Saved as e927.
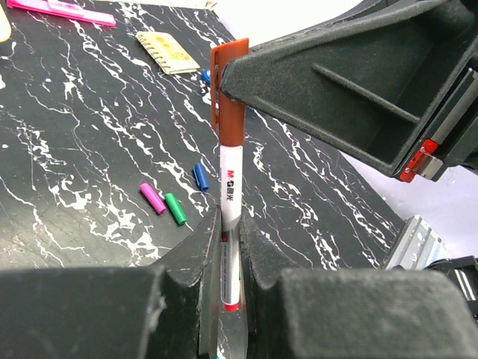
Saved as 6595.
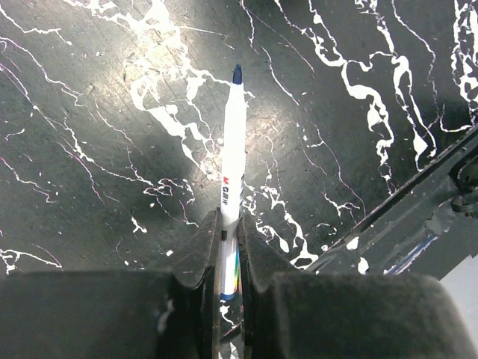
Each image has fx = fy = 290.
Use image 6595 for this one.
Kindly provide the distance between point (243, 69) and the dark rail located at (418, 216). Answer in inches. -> Estimated: 9.2 inches.
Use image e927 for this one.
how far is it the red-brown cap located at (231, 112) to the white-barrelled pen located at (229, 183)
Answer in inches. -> The distance is about 1.2 inches.
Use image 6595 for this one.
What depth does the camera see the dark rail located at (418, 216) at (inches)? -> Roughly 11.9 inches.
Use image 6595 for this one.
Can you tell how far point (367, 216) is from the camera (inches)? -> Estimated at 11.1 inches.
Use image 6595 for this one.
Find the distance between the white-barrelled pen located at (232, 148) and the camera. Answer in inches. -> Close to 4.7 inches.
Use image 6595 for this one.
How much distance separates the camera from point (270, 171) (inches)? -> Around 9.6 inches.
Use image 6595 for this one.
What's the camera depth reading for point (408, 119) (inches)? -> 10.7 inches, roughly.
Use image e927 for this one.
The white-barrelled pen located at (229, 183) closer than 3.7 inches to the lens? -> No
